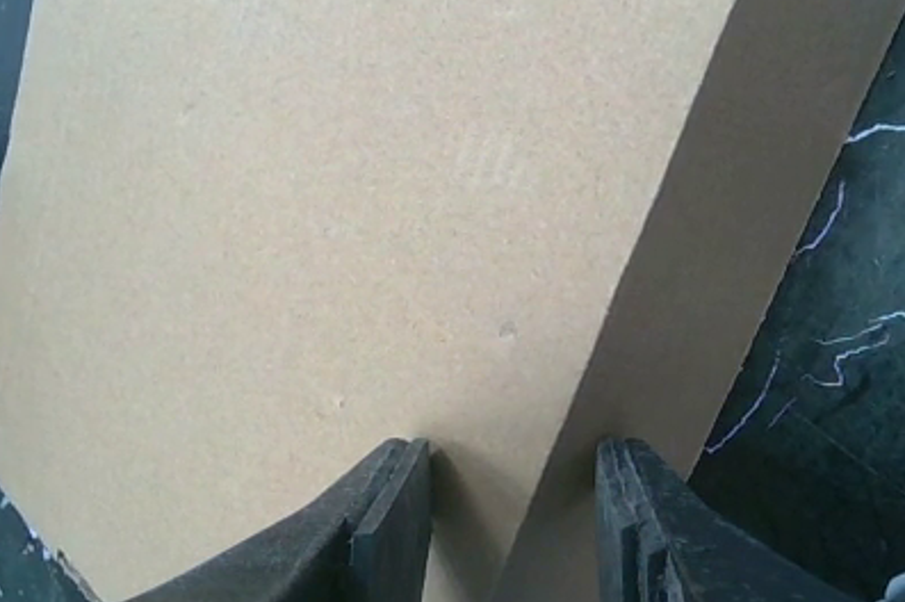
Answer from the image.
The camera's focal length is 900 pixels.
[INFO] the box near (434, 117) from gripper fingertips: 5.7 centimeters
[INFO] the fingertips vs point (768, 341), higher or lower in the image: lower
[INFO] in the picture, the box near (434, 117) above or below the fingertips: above
